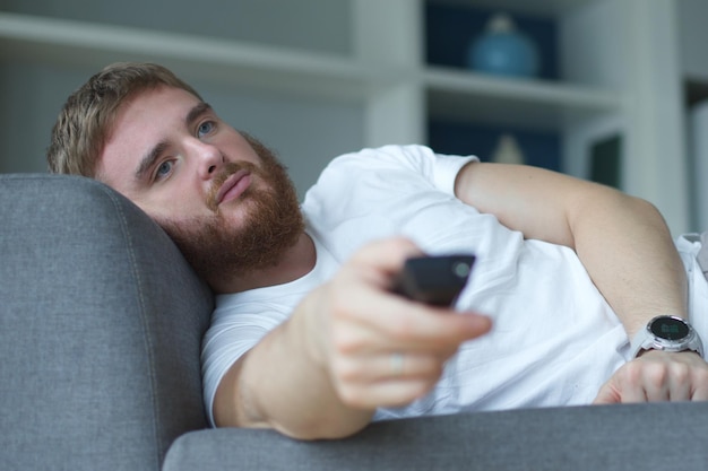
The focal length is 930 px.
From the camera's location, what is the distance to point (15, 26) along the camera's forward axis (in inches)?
99.3

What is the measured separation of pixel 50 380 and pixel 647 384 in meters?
0.64

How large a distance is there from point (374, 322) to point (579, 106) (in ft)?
9.46

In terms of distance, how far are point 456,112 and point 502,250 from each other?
6.99 ft

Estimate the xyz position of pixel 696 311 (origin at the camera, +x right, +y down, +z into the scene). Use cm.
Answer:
(47, 10, 129)

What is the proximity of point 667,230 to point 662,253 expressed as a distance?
100 millimetres

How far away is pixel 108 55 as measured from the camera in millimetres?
2684

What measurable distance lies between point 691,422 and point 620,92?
2.67 m

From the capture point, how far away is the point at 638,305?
1.21 meters

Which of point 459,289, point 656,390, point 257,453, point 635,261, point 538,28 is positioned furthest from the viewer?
point 538,28

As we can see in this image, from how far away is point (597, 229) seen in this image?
133cm

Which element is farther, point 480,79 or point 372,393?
point 480,79

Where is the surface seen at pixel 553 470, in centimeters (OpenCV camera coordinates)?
(18, 21, 82)

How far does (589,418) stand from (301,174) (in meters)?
2.43

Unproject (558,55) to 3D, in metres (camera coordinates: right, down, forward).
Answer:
(0.83, -0.73, 3.79)

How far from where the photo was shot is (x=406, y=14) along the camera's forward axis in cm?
301

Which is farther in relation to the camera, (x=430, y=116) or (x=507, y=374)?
(x=430, y=116)

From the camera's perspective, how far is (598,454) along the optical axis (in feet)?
2.70

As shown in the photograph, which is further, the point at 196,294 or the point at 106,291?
the point at 196,294

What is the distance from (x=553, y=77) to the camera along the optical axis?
12.4 feet

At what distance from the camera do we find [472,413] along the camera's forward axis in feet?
2.75

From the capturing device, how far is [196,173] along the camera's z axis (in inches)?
54.7

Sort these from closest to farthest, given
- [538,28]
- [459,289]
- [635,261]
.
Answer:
[459,289], [635,261], [538,28]
